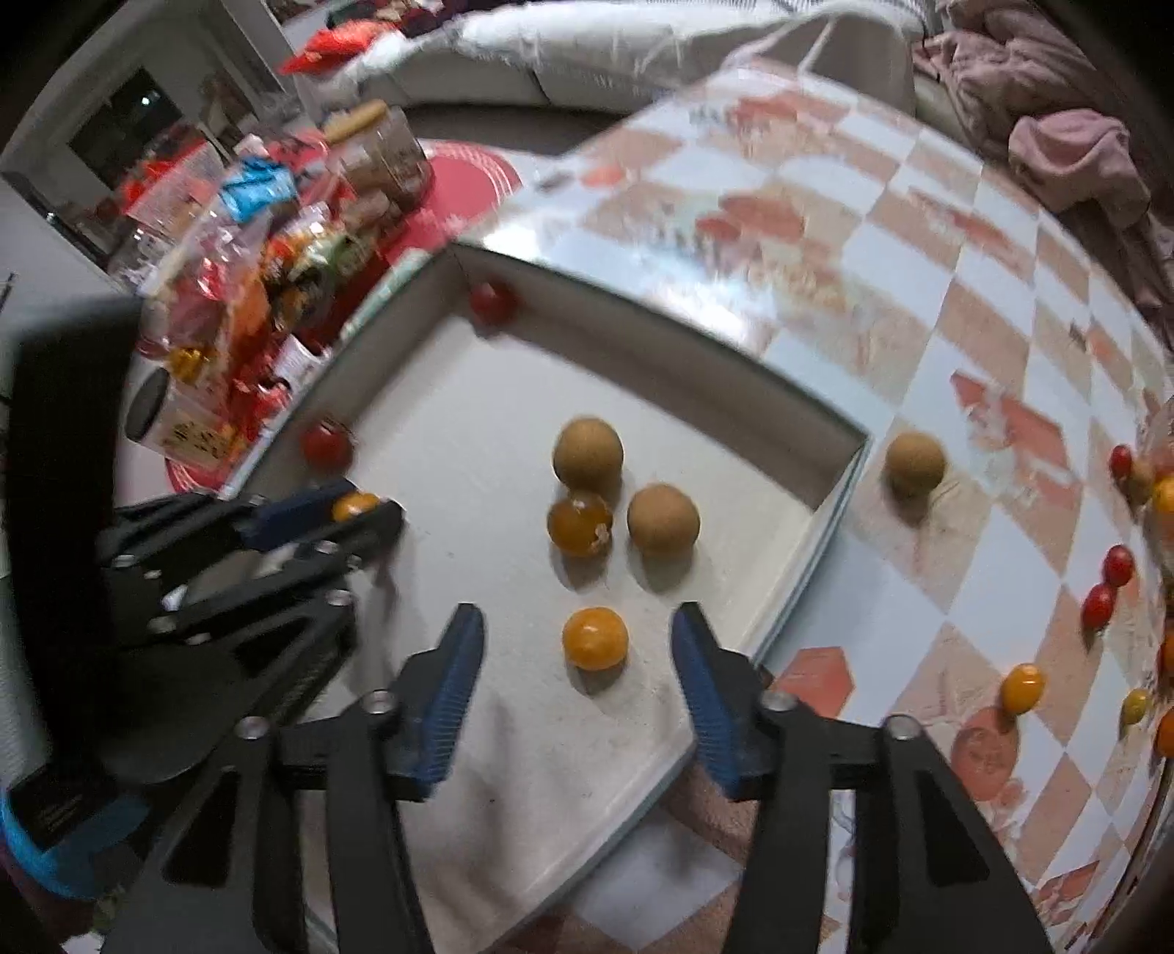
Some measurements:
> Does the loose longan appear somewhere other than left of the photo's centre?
yes
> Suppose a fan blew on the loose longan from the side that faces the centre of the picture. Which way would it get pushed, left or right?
right
